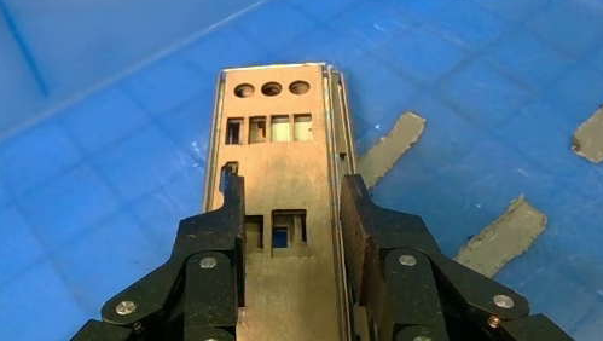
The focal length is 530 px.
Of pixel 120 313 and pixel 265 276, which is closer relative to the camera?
pixel 120 313

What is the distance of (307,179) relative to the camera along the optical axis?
0.611ft

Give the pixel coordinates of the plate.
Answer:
[277,146]

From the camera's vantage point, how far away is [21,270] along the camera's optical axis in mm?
175

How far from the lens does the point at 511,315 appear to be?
104 millimetres

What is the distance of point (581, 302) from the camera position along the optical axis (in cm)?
16.7

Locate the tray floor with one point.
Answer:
(47, 213)

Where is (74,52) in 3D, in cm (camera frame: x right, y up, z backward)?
(-9.6, 5.0, -21.6)

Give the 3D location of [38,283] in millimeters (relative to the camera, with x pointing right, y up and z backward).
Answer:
(-91, -39, -172)

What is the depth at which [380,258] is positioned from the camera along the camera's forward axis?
0.12 m

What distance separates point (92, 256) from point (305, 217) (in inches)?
3.00

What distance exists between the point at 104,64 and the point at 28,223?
3.16 inches

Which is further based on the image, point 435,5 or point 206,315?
point 435,5

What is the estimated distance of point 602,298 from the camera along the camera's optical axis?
0.17m

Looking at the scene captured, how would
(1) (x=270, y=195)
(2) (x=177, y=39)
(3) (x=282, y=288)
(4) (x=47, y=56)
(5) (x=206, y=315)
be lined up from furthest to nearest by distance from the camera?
(2) (x=177, y=39) > (4) (x=47, y=56) > (1) (x=270, y=195) > (3) (x=282, y=288) > (5) (x=206, y=315)

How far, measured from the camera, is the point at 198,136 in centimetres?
21.5

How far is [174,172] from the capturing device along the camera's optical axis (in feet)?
0.67

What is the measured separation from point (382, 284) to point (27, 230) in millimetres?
139

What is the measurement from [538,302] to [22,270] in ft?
0.56
